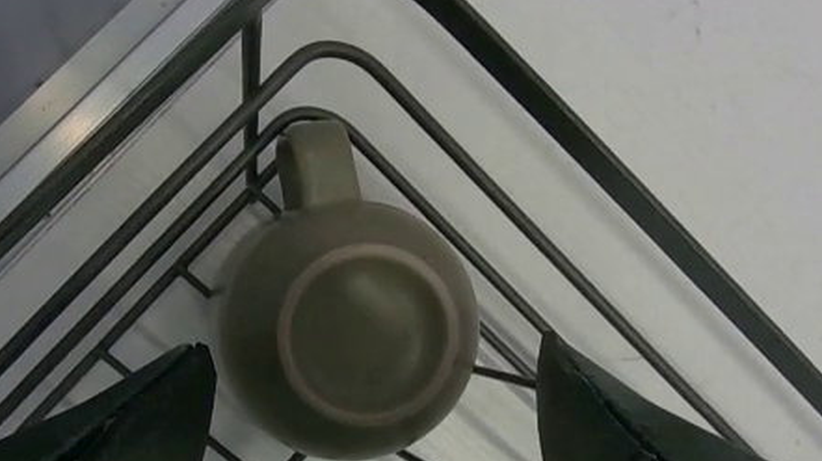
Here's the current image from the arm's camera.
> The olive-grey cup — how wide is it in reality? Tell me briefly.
Best guess: 5.7 centimeters.
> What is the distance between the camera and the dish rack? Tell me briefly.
13.7 centimeters.
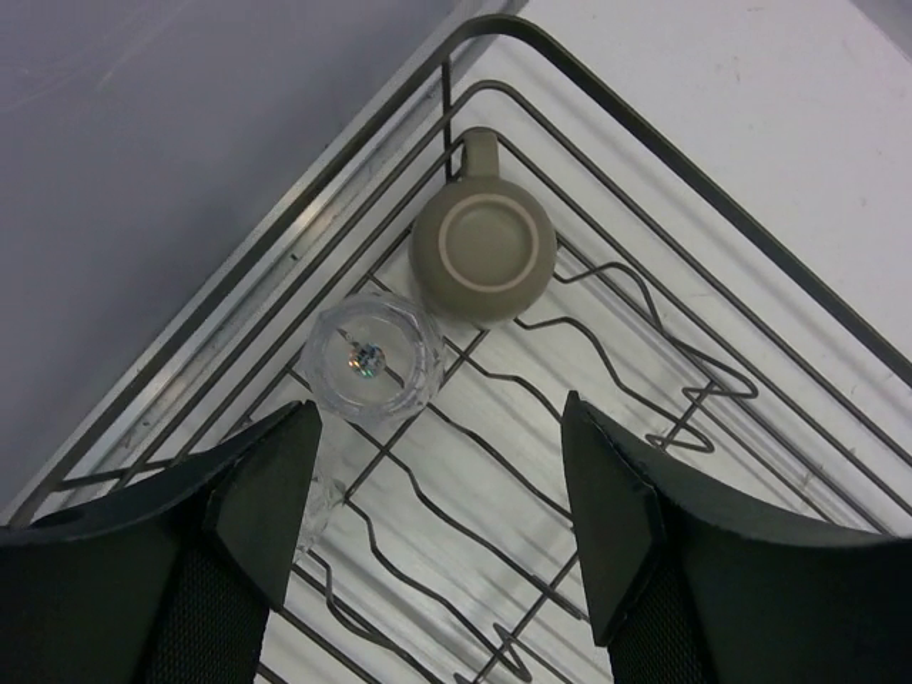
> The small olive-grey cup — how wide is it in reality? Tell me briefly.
Best guess: 5.7 centimeters.
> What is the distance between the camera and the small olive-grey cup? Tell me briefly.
21.9 centimeters.
